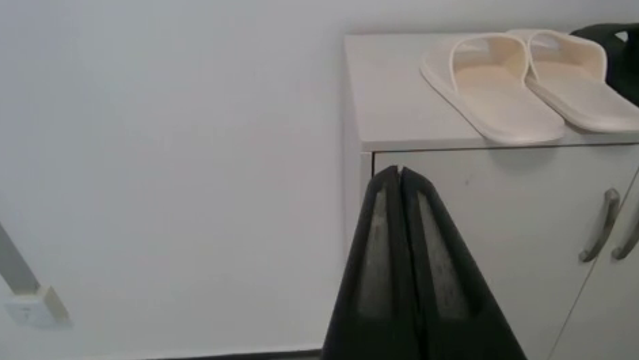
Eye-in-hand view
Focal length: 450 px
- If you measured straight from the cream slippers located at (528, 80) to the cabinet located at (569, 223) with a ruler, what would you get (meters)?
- 0.142m.
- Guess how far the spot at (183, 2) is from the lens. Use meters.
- 0.563m.
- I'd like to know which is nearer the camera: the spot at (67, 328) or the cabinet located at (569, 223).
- The cabinet located at (569, 223).
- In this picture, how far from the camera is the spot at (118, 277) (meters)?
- 0.801m.
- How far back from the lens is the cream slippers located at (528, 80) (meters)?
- 0.397m.
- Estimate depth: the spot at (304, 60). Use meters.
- 0.602m.
